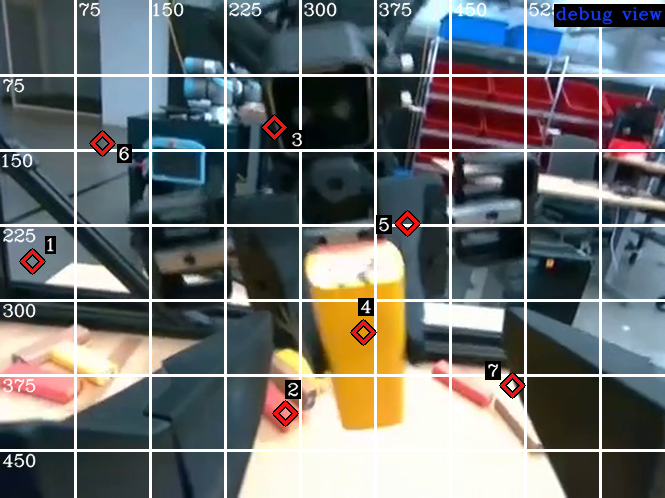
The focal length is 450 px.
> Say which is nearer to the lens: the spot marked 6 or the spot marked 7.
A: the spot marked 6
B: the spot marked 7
B
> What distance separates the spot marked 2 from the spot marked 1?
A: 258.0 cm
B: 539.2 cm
A
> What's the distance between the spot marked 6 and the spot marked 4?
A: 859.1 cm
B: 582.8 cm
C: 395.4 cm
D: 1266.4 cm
B
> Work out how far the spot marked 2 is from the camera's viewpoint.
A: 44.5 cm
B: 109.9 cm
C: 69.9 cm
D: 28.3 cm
A
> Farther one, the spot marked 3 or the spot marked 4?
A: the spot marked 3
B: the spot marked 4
A
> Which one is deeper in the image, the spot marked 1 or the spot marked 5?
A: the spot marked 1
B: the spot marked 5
A
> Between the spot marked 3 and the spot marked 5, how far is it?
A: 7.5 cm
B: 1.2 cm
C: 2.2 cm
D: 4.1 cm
A
